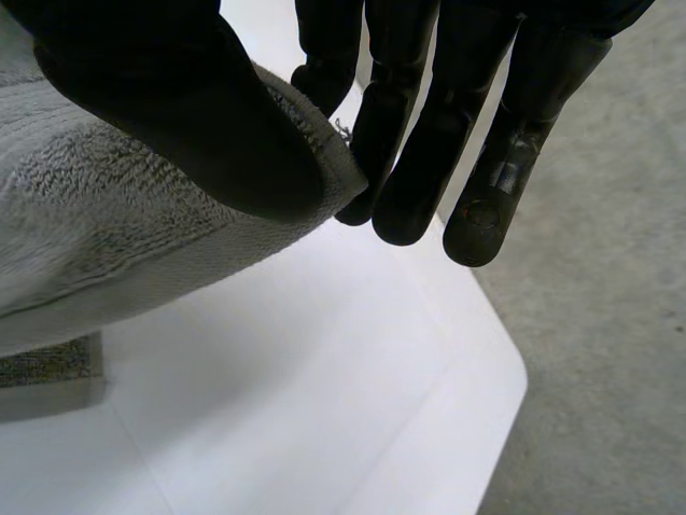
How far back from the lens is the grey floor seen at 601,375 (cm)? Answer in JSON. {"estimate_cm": 62.5}
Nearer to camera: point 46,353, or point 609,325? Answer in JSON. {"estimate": "point 46,353"}
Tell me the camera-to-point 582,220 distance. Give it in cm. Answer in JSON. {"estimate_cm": 57.7}
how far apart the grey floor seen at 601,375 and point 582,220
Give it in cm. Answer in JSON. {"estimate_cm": 23.6}
